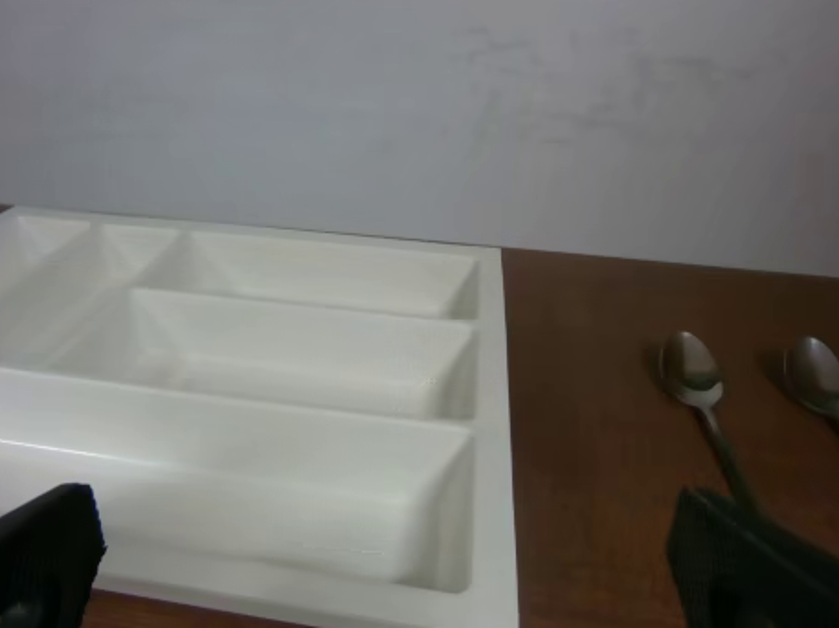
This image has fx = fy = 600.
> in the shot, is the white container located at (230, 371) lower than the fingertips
No
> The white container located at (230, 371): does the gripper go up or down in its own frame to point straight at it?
Down
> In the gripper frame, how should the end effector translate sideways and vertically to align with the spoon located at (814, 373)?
0.30 m right, then 0.15 m down
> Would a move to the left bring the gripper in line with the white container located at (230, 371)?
Yes
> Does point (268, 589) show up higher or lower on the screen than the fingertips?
Lower
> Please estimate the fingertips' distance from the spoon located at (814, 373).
0.43 m
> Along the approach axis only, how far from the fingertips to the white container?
0.29 m
